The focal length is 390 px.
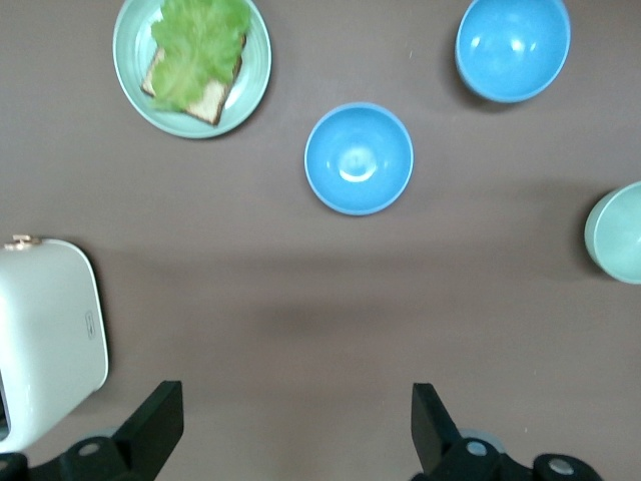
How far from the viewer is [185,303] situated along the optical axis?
0.570m

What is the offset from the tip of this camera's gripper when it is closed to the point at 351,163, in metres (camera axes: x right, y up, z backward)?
(0.047, 0.171, -0.357)

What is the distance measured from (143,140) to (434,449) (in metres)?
0.538

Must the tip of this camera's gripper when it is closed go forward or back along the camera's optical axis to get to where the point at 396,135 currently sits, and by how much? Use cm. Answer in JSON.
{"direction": "forward", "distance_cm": 32.7}

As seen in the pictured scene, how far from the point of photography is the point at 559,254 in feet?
1.816

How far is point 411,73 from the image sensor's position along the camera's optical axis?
1.679 ft

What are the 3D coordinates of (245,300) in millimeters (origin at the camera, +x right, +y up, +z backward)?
(-114, -81, -568)

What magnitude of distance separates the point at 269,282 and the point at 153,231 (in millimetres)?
180

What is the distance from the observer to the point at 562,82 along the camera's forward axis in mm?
512

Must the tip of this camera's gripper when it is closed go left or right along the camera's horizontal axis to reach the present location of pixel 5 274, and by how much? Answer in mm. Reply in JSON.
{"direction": "left", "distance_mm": 333}

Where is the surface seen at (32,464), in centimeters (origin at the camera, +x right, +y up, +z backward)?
(-46.7, -35.2, -62.0)

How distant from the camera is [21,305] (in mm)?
415

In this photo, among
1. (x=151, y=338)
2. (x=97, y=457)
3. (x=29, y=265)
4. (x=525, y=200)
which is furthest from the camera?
(x=151, y=338)

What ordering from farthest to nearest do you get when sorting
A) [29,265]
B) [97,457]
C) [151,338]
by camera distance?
1. [151,338]
2. [29,265]
3. [97,457]

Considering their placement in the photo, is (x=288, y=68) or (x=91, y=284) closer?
(x=288, y=68)

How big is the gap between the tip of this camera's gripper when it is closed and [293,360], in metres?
0.436

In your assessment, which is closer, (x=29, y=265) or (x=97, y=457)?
(x=97, y=457)

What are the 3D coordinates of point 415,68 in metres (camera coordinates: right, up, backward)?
(0.121, 0.233, -0.510)

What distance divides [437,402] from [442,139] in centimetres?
45.7

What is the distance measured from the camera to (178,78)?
481mm

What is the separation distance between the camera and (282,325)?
0.574 meters

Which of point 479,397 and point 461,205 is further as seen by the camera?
point 479,397

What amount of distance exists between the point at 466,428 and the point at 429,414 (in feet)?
1.852

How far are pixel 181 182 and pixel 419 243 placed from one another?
34.3cm

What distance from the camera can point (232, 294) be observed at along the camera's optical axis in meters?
0.567

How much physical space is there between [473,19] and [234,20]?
0.296 metres

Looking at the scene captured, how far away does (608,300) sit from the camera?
565 millimetres
